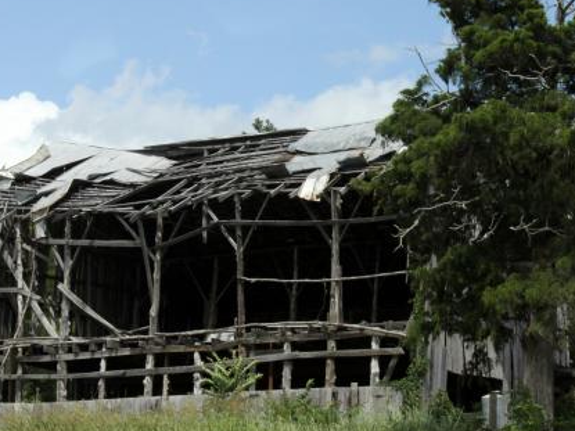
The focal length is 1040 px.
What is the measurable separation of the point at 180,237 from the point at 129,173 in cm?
354

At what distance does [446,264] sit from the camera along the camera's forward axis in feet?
48.7

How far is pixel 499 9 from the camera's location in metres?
15.6

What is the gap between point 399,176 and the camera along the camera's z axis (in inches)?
605

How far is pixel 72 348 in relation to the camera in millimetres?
27091

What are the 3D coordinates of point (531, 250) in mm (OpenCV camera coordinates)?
(3492, 496, 14865)

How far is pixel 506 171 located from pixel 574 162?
1.04 meters

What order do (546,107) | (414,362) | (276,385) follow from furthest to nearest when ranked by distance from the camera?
(276,385) > (414,362) > (546,107)

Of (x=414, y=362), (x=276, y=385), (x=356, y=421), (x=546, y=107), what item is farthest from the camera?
(x=276, y=385)

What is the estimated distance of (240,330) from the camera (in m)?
23.6

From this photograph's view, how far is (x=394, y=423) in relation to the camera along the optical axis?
16.8m

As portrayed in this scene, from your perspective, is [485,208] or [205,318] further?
[205,318]

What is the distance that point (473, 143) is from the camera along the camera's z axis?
14.2 m

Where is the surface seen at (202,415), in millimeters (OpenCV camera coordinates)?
(-1396, 3298, 17298)

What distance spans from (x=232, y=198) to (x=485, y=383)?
24.9 ft

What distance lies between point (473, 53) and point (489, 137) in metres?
1.70

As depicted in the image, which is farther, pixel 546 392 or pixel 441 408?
pixel 441 408

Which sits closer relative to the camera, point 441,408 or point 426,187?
point 426,187

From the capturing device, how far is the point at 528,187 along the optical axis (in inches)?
567

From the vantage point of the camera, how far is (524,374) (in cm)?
1503

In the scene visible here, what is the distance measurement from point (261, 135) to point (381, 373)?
716 cm

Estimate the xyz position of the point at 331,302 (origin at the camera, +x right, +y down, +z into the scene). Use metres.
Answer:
(0.97, 1.91, 22.83)

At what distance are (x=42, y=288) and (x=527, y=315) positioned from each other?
1770 centimetres
